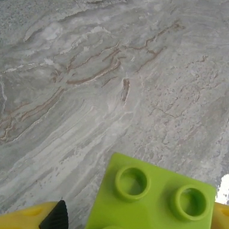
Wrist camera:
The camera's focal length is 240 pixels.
1. Quick one: fingertip distance to the lime-green studded brick at [152, 222]?
3.5 cm
